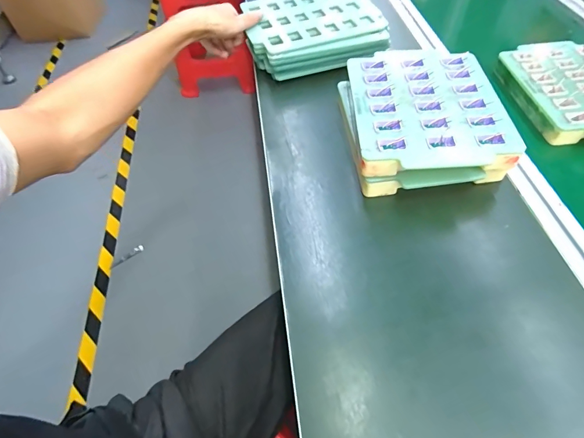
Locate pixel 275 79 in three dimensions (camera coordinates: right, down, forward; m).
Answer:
(-0.024, -0.222, 0.556)

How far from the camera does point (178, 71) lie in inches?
65.38

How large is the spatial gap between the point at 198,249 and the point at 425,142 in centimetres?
102.6

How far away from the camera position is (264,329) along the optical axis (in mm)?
533

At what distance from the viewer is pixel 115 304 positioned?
3.862 feet

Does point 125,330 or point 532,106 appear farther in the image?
point 125,330

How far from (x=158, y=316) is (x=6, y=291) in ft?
1.407

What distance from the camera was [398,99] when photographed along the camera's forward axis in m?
0.415

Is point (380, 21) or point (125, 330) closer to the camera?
point (380, 21)

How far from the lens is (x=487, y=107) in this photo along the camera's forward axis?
389 mm

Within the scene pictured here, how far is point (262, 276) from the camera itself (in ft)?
3.931

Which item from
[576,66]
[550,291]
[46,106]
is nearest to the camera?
[550,291]

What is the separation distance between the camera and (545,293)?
12.81 inches

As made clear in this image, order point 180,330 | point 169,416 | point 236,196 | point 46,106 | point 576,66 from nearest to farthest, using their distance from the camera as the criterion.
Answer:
1. point 46,106
2. point 169,416
3. point 576,66
4. point 180,330
5. point 236,196

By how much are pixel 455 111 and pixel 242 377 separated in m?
0.453

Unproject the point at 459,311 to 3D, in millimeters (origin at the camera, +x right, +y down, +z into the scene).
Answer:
(164, 90, 323)

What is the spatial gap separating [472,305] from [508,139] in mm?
188

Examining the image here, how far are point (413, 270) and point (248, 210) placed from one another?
1.000 metres

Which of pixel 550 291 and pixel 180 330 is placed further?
pixel 180 330

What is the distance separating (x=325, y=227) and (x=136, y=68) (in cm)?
28.7

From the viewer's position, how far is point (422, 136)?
37.8 centimetres

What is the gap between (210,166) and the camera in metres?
1.407

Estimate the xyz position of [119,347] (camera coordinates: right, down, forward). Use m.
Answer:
(-0.512, 0.386, 1.100)
